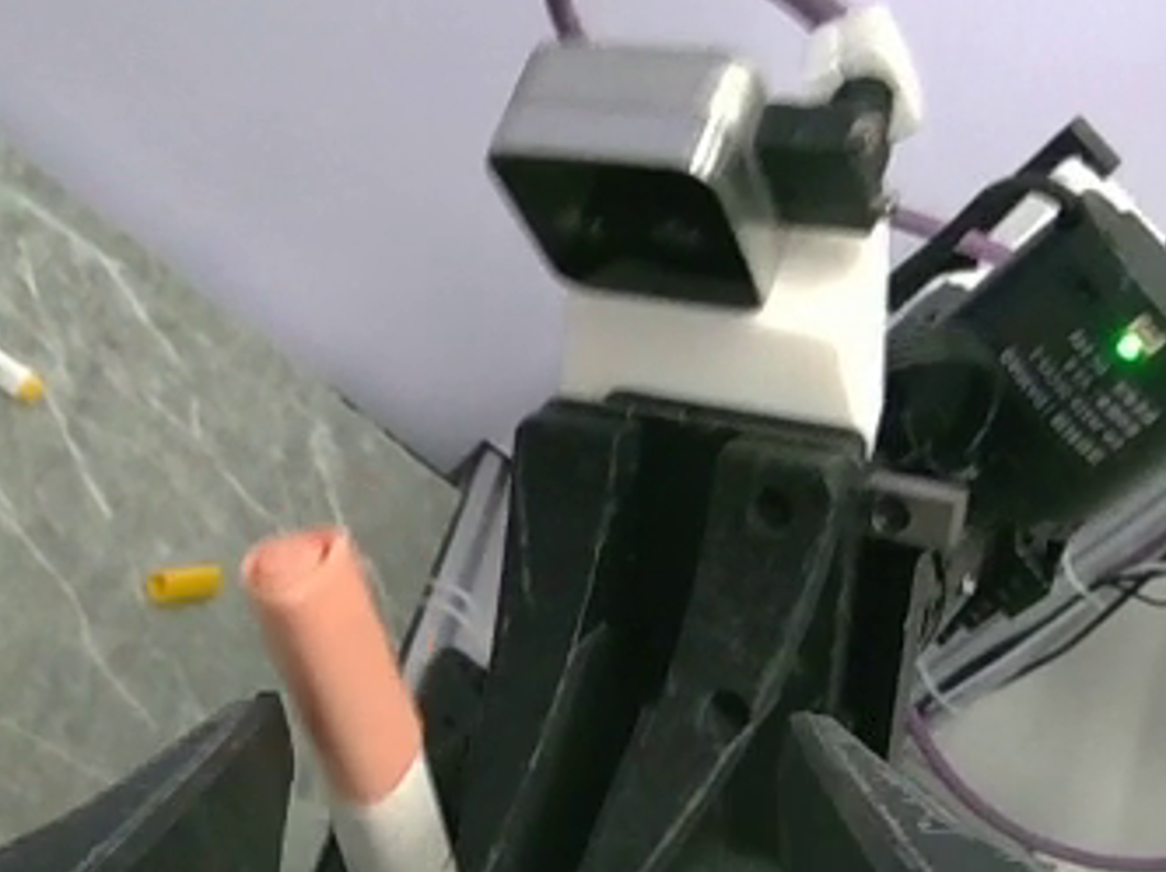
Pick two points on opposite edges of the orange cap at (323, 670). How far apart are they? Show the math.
Actual span ≈ 1.2 cm
Endpoints: (285, 685), (389, 645)
Apparent span = √((389 − 285)² + (685 − 645)²) = 111 px
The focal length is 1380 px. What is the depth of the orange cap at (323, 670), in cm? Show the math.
Depth = focal length × actual span / apparent span = 1380 × 1.2 / 111 = 14.9 cm
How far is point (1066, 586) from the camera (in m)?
0.767
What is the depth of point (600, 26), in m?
0.673
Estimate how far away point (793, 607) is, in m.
0.214
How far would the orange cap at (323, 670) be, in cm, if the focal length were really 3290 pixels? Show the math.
Depth = focal length × actual span / apparent span = 3290 × 1.2 / 111 = 35.6 cm
